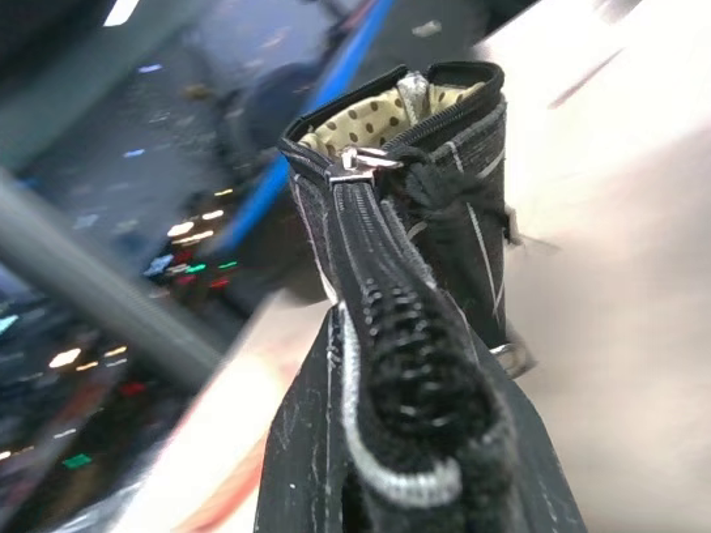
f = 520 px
Depth-wise, of the spot at (608, 272) and the spot at (594, 88), the nearer is the spot at (608, 272).
Depth-wise, of the spot at (620, 207) and the spot at (536, 532), the nearer is the spot at (536, 532).
Depth-wise, of the spot at (174, 357) and the spot at (358, 98), the nearer is the spot at (358, 98).
The spot at (279, 468) sits 0.063 m from the camera.
